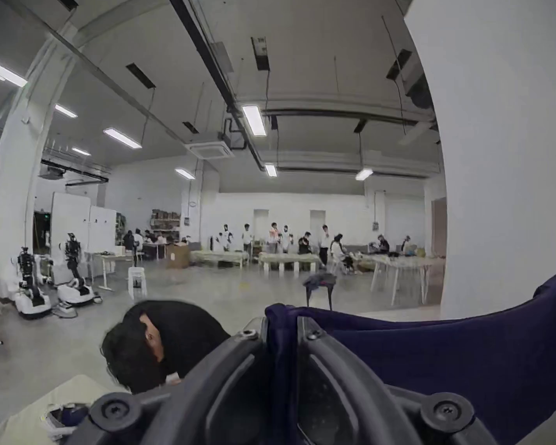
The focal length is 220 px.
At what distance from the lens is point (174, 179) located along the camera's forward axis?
8.755 m

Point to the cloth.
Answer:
(436, 360)

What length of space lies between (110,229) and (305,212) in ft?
21.334

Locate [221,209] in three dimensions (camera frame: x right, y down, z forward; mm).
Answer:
(-2204, -511, 8509)

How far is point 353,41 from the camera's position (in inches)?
143.05

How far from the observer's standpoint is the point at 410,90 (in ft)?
8.073

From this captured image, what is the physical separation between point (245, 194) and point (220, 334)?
7803 mm

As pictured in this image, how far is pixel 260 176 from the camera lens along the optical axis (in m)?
8.773

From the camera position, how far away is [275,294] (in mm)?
4507

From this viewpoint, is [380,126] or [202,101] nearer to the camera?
[202,101]

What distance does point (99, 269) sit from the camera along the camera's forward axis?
4.077m

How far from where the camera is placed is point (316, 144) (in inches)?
356.01

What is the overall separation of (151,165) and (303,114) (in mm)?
7817

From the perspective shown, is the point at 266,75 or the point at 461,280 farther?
the point at 266,75

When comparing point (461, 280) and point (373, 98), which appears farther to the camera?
point (373, 98)

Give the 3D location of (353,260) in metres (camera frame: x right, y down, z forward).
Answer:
(2.435, 1.221, 6.862)

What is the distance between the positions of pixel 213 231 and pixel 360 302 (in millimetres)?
6159

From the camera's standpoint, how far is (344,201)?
843.9cm
